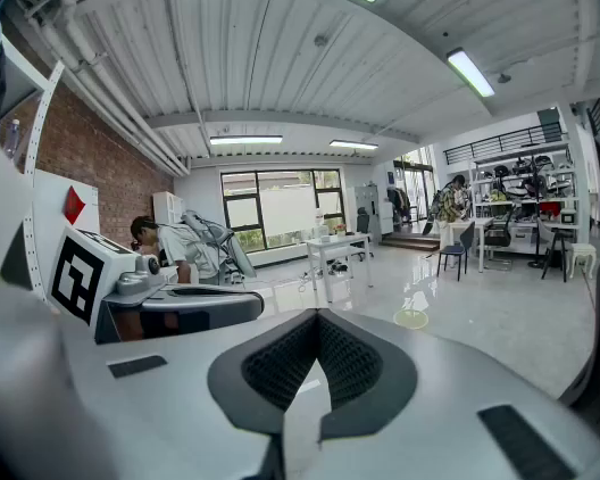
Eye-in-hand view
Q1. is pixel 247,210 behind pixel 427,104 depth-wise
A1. yes

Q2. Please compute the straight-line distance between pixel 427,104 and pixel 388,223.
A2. 3.70 m

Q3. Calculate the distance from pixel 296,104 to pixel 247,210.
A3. 3.01 m

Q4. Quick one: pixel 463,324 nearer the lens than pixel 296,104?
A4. yes

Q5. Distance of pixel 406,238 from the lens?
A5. 4.36 m

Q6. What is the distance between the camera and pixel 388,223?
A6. 5.07 m

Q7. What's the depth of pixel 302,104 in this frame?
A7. 2.20 m

